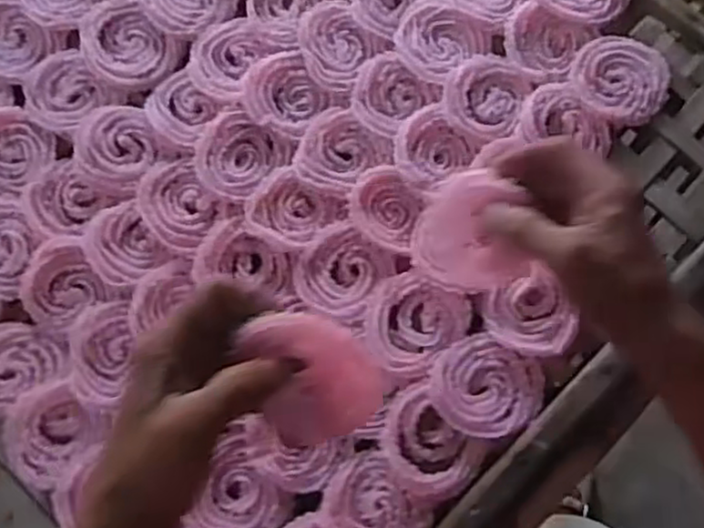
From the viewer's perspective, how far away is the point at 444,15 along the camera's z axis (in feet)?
1.917

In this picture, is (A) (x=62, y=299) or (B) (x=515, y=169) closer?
(B) (x=515, y=169)

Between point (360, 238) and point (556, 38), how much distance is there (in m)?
0.226

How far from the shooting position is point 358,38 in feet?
1.931

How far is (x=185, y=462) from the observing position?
0.330 meters

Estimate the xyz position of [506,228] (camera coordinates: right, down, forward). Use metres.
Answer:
(0.092, -0.020, 0.410)

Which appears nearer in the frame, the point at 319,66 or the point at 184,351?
the point at 184,351

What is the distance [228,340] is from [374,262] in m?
0.200

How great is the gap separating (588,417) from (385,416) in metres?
0.145

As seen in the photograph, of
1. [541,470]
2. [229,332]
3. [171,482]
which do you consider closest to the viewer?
[171,482]

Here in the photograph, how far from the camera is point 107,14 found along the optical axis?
60.9cm

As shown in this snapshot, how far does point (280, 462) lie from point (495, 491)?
15.4cm

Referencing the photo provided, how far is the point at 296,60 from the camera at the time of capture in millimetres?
585

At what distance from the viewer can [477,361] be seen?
1.673 ft

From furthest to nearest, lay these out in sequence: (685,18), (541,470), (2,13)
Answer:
1. (2,13)
2. (685,18)
3. (541,470)

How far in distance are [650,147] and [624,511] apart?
0.964 meters

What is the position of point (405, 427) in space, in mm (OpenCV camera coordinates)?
(40, 118, 504)

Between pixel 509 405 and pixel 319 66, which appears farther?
pixel 319 66

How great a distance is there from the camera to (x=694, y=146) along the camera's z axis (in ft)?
1.752

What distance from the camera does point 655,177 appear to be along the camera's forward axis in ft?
1.763

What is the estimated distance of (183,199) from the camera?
0.566m

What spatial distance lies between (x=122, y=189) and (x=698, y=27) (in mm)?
471

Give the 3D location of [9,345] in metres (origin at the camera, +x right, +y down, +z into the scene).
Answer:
(-0.249, 0.061, 0.547)
